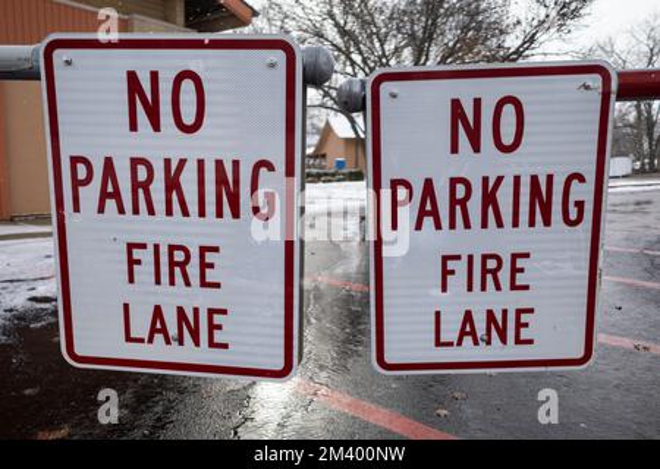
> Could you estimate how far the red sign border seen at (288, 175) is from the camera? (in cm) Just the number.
122.0
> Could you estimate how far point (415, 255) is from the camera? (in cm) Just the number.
126.4
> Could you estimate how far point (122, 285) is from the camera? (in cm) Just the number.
129.2
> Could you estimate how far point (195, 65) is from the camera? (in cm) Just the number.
123.1
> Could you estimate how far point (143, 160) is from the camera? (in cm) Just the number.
125.4
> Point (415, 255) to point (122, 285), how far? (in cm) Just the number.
54.9
